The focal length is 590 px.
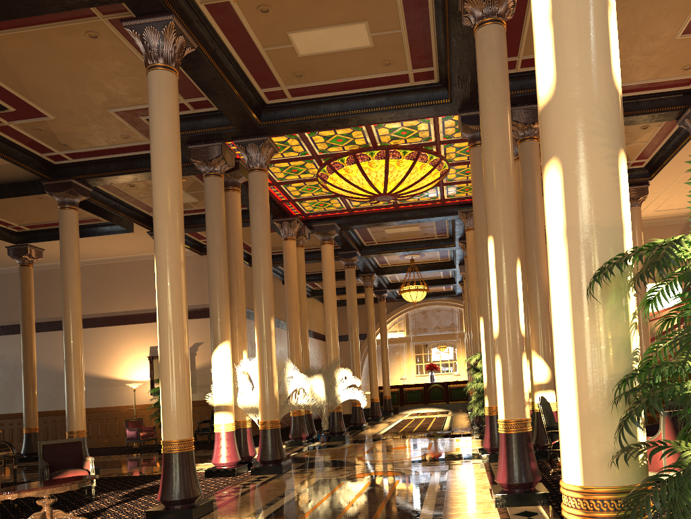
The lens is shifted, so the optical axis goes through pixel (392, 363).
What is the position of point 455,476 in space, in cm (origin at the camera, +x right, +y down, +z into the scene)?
(95, 163, 858)

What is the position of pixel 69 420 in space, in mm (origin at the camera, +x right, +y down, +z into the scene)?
(-6327, 1109, 11535)

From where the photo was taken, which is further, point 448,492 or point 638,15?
point 638,15

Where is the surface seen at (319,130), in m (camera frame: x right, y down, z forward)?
(-1.38, -4.27, 10.76)

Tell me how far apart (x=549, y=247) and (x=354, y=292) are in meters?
17.1

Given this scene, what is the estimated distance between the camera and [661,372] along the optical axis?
2.23 meters

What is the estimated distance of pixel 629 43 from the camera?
8.72 metres

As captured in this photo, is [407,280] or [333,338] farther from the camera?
[407,280]

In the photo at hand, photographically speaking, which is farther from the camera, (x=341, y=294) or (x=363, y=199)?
(x=341, y=294)

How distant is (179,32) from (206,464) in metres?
8.13

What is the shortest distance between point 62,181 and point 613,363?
40.5 ft

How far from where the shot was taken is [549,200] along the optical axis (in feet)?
8.23

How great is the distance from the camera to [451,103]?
9580mm

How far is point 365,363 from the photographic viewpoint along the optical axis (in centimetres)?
3219

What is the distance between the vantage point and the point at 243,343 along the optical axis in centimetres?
1127

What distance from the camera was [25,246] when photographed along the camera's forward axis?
627 inches

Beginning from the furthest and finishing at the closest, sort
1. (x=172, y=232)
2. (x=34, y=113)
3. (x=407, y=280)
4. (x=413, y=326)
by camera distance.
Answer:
(x=413, y=326) > (x=407, y=280) > (x=34, y=113) > (x=172, y=232)

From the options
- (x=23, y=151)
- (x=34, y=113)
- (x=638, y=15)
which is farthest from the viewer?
(x=23, y=151)

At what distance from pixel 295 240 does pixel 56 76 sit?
725 cm

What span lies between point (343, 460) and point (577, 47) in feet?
31.6

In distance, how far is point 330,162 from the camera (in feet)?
39.8

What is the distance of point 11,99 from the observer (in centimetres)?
908

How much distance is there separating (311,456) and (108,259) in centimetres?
1194
